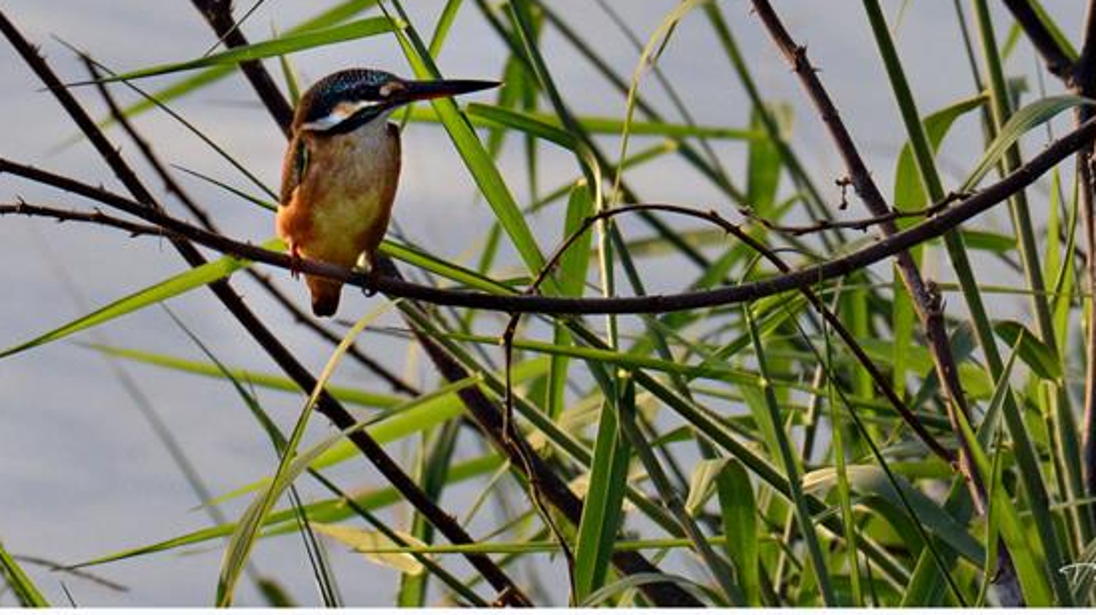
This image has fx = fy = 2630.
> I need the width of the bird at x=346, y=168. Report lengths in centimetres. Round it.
Around 4 cm, I'd say.
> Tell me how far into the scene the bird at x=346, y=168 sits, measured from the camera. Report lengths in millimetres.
I'd say 981 mm.
